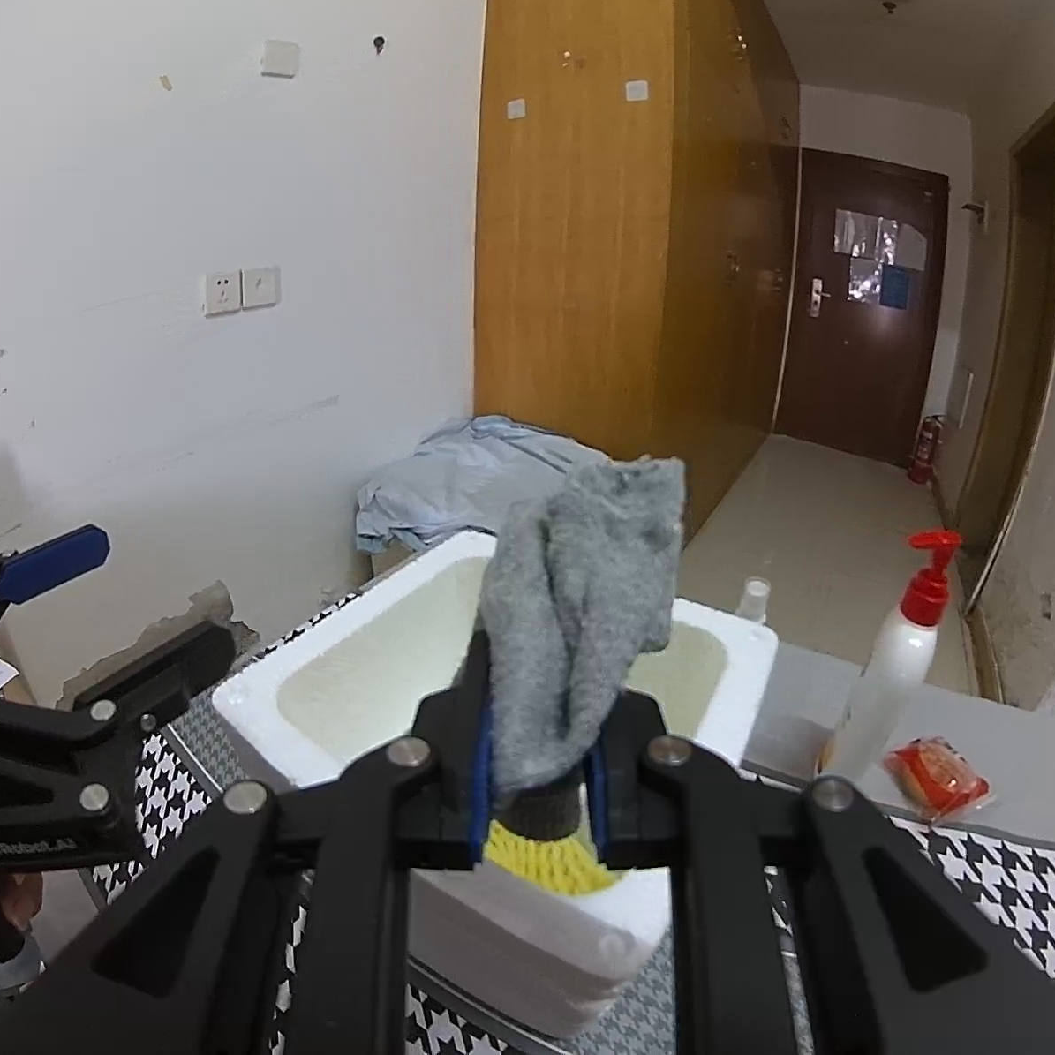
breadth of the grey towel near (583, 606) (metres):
0.04
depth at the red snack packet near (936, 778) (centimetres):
28
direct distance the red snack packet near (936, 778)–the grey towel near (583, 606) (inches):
15
